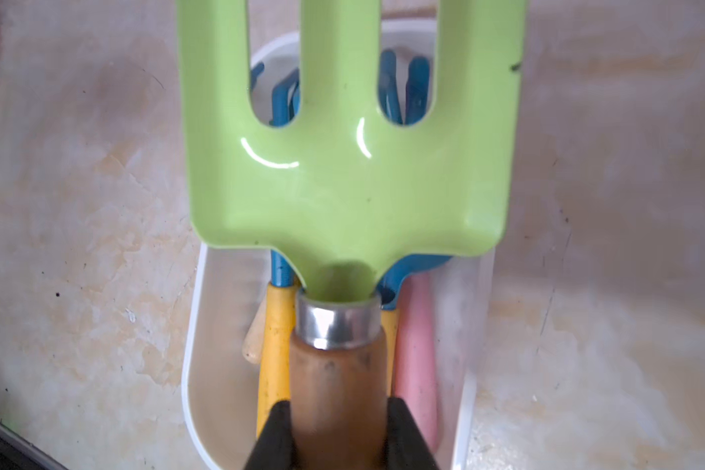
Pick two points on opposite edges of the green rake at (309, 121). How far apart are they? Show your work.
Physical size ≈ 7.1 cm
Endpoints: (183, 121), (516, 121)
Apparent size = 516 - 183 = 333 px
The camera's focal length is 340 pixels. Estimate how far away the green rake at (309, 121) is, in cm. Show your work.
Depth = focal length * physical size / apparent size = 340 * 7.1 / 333 = 7.2 cm
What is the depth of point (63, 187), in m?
0.373
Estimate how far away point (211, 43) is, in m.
0.071
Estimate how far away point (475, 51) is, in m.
0.066
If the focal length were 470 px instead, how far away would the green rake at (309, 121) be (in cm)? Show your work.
Depth = focal length * physical size / apparent size = 470 * 7.1 / 333 = 10.0 cm
